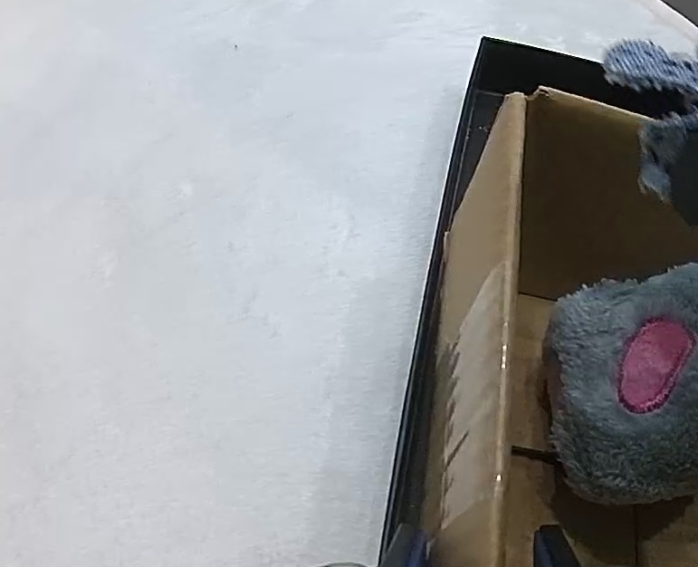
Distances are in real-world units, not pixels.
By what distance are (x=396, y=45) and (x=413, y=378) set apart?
0.787 ft

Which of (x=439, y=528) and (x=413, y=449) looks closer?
(x=439, y=528)

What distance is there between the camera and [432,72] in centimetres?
37.6

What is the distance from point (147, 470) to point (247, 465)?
3.7 centimetres

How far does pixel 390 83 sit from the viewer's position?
0.366 m

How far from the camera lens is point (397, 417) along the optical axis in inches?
9.55

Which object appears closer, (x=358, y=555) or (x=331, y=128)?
(x=358, y=555)

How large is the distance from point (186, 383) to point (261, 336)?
3.5 cm

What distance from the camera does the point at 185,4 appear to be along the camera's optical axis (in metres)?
0.416

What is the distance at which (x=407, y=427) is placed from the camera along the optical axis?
21.6cm

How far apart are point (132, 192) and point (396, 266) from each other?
0.131 meters

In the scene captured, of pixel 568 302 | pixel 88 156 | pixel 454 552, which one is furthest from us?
pixel 88 156

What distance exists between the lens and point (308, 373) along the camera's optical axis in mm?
253

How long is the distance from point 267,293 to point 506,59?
18.4 cm

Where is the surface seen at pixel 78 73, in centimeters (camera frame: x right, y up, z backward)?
(-16.6, 12.8, -36.9)

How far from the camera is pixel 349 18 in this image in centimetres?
40.8

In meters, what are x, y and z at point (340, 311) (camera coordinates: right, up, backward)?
(-0.003, -0.011, -0.270)

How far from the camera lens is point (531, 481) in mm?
222

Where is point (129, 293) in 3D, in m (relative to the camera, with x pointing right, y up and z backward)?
(-0.093, -0.002, -0.273)

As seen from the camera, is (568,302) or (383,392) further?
(383,392)

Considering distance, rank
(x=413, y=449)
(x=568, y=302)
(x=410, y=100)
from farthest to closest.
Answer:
(x=410, y=100), (x=413, y=449), (x=568, y=302)

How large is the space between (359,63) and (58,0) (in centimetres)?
23.9

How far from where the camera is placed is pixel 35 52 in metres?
0.386
